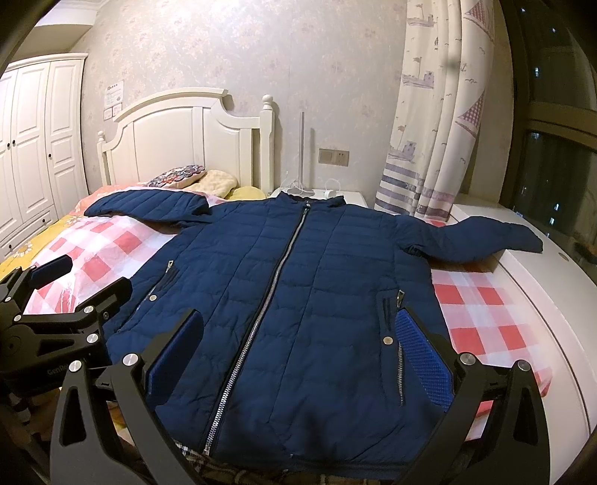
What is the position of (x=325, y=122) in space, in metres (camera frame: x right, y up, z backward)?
(0.143, 0.702, -1.161)

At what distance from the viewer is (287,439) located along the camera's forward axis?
15.1 centimetres

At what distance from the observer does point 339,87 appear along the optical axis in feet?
3.44

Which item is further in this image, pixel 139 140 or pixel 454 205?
pixel 139 140

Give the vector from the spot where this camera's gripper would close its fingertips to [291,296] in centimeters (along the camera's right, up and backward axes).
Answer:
(-1.3, -3.4, -18.9)

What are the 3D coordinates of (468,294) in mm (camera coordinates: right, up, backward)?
(319, -90, -342)

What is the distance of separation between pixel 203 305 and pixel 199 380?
117 mm

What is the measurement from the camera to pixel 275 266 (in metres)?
0.38

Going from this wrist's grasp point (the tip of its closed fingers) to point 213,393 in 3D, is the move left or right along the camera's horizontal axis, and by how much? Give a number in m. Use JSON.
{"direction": "left", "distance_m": 0.088}

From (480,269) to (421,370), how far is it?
19.57 inches

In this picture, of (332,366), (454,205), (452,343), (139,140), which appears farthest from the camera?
(139,140)

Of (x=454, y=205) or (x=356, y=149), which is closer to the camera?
(x=454, y=205)

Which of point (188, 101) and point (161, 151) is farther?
point (161, 151)

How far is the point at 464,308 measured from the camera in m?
0.31

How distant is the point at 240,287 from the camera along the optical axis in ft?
1.08

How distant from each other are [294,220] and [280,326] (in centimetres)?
32.6

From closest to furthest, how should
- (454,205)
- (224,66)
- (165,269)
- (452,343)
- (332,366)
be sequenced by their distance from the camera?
1. (332,366)
2. (452,343)
3. (165,269)
4. (454,205)
5. (224,66)

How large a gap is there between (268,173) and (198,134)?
20.83 inches

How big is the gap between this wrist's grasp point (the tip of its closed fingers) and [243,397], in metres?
0.14

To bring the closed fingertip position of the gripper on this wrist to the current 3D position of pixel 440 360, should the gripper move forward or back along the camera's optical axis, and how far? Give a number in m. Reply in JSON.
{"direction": "back", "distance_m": 0.063}

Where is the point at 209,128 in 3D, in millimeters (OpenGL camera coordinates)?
(-551, 715, -1187)

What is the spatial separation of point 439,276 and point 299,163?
3.563 feet

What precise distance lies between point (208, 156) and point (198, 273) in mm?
1174

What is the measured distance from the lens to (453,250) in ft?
1.41

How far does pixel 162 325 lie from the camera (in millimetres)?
250

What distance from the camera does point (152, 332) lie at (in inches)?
9.35

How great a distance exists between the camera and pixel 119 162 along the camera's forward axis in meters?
1.31
